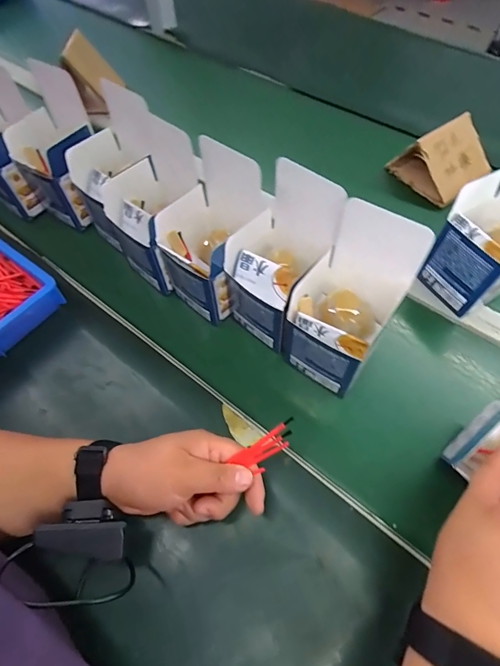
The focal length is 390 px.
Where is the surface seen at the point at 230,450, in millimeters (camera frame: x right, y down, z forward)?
(-17, 104, 343)

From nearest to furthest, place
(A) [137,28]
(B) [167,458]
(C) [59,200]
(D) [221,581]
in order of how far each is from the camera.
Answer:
(B) [167,458], (D) [221,581], (C) [59,200], (A) [137,28]

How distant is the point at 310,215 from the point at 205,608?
14.95 inches

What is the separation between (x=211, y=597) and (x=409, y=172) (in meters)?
0.612

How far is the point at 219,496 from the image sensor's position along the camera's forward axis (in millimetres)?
334

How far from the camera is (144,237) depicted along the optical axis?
1.591 feet

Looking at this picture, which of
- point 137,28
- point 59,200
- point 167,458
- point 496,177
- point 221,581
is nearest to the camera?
point 167,458

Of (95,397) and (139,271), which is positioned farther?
(139,271)

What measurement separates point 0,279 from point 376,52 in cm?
86.8

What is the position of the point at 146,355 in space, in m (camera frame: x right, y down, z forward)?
(-0.124, 0.027, 0.465)

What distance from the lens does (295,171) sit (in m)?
0.366

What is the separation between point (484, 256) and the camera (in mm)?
413

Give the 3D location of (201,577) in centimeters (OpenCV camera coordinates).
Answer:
(-4.4, 22.6, 35.8)

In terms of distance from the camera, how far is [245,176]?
41.5 cm

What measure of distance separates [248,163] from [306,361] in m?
0.214

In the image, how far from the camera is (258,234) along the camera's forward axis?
1.377 ft

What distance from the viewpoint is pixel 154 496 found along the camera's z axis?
315 millimetres

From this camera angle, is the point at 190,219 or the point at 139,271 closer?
the point at 190,219

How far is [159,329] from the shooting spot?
0.506 meters

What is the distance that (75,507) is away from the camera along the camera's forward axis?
31.3 cm

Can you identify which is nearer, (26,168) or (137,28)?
(26,168)

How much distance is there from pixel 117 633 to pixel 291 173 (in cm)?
43.9

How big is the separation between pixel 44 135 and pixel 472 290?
0.588 metres
